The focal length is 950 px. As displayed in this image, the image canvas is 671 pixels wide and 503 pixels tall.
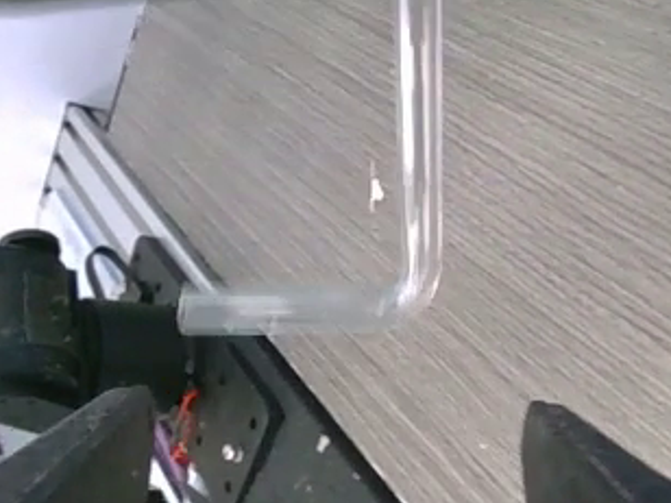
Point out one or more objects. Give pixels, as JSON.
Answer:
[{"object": "thin bent clear glass tube", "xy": [412, 199]}]

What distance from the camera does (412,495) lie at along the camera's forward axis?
1.247 feet

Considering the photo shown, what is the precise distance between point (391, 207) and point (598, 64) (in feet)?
0.385

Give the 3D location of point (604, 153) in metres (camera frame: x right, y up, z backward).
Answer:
(0.092, 0.033, -0.322)

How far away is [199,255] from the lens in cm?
55.8

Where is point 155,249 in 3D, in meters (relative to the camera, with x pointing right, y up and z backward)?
(-0.112, 0.001, -0.590)

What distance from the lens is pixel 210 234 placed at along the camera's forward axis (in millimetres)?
549

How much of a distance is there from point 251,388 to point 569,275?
0.200 m

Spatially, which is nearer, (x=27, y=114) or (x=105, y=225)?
(x=105, y=225)

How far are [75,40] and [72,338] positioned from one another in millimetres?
352

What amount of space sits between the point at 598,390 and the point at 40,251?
29.3cm

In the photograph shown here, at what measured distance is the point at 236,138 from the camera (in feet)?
1.762

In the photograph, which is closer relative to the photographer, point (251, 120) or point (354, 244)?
point (354, 244)

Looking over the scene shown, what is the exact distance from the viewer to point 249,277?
0.506m

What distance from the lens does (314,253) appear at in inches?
18.07

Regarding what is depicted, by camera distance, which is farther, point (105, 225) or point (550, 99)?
point (105, 225)

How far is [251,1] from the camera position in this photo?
0.543 m

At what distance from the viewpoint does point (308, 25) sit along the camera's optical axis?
1.607ft
